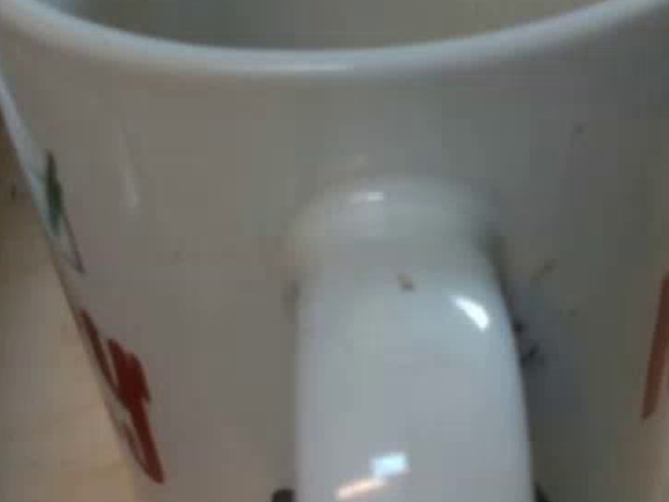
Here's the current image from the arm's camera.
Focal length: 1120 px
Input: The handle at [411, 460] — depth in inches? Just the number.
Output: 3.1
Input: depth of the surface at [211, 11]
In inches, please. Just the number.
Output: 6.3
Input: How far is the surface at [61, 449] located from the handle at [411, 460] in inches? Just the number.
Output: 5.0
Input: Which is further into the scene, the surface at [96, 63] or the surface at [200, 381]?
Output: surface at [200, 381]
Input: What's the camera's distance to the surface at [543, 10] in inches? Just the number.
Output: 6.2
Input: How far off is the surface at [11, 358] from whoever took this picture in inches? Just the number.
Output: 8.2
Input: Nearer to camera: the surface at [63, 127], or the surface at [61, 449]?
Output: surface at [63, 127]
